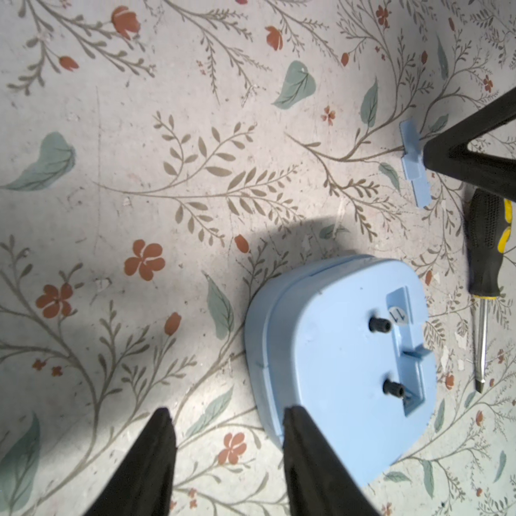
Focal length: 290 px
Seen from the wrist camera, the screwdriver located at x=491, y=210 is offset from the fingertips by 20 cm to the right.
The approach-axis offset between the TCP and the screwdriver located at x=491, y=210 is 14 cm.
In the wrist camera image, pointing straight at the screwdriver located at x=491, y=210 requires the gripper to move up.
